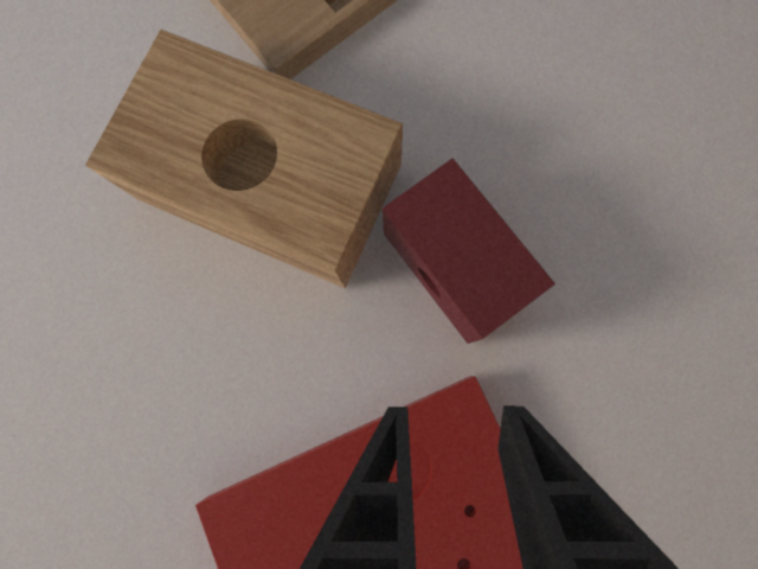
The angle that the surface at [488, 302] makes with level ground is 0°.
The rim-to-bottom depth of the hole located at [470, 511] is 0.5 cm.
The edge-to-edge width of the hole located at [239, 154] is 3.1 cm.
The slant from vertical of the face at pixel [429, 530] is 90°.
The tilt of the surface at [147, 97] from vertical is 90°.
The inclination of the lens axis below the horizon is 80°.
